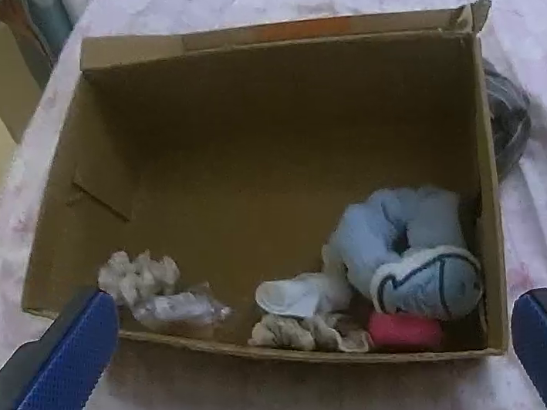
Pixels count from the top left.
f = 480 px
Query: In a 1x2 grid whose cells are indexed by increasing x, which cell contains the light-blue plush toy, column 1 or column 0?
Result: Column 1
Query: If the centre marker had to be moved to sit on the light-blue plush toy, should the marker go right or left?
Result: Right
